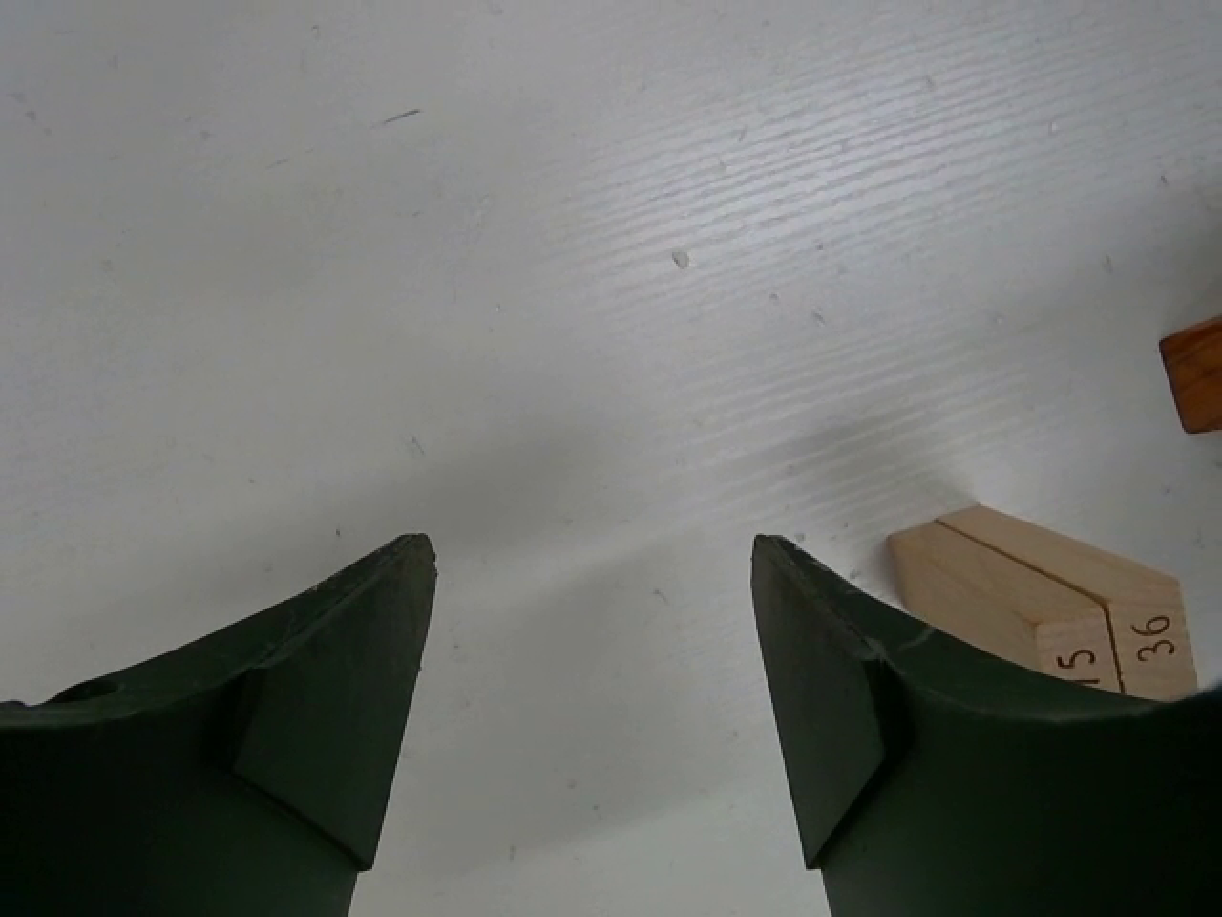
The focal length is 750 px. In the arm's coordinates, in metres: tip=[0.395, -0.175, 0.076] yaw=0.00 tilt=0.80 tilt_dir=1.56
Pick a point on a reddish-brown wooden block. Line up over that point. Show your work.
Reddish-brown wooden block: at (1190, 352)
Spot straight below the gripper: (592, 506)
Offset right in the picture ≈ 0.165 m
Offset up in the picture ≈ 0.043 m
Picture right, in the arm's axes = (cos(yaw), sin(yaw)) = (cos(0.00), sin(0.00)) = (1.000, 0.000)
Picture up, in the arm's axes = (-sin(yaw), cos(yaw)) = (0.000, 1.000)
Move = offset right * picture right + offset up * picture up = 0.165 * (1.000, 0.000) + 0.043 * (0.000, 1.000) = (0.165, 0.043) m
Target = tip + move = (0.395, -0.175) + (0.165, 0.043) = (0.560, -0.132) m
Length of the move = sqrt(0.165^2 + 0.043^2) = 0.171 m
Lined up already (within 0.02 m)? 0.171 >= 0.02, so no
